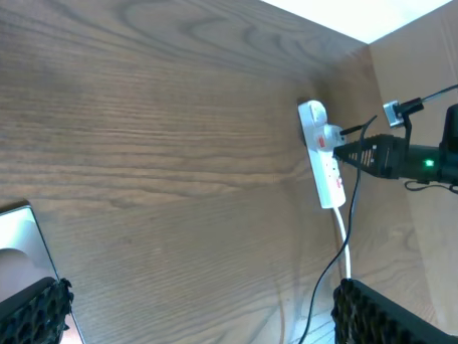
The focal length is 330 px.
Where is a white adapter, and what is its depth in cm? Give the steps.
Pixel: (323, 137)
Opposite edges: (315, 100), (340, 205)
Size in pixels = √((340 − 315)² + (205 − 100)²) = 108 px
Physical size ≈ 20.3 cm
Depth = focal length × physical size / size in pixels = 330 × 20.3 / 108 = 62.0 cm
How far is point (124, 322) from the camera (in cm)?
34.0
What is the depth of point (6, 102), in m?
0.310
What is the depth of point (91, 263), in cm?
33.1
